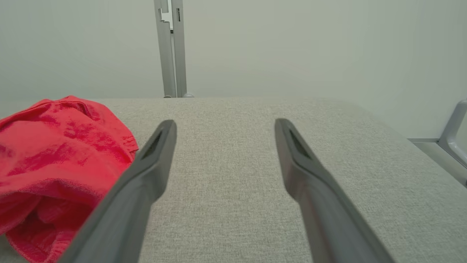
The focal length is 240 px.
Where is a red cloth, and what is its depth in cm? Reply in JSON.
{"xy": [35, 168], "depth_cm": 19.8}
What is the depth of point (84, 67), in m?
0.753
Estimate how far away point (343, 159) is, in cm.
32.4
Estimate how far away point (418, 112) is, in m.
0.859
